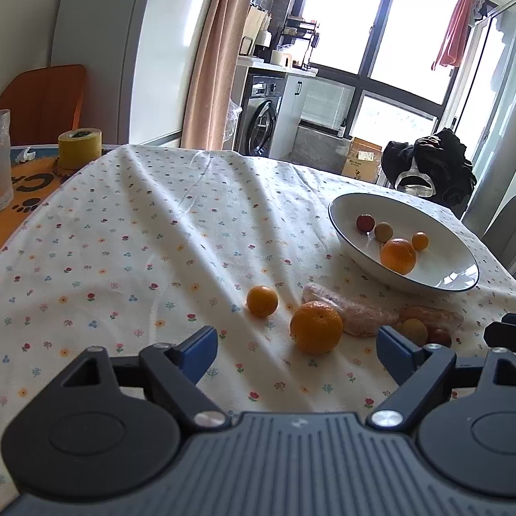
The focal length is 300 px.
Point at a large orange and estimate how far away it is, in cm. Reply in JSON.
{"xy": [316, 324], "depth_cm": 21.6}
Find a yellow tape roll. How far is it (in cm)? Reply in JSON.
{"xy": [81, 146], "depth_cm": 36.5}
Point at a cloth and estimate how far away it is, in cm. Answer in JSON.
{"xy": [151, 247], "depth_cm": 27.7}
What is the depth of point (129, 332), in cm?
19.6
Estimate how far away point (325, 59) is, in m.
2.458
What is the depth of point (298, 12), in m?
2.202
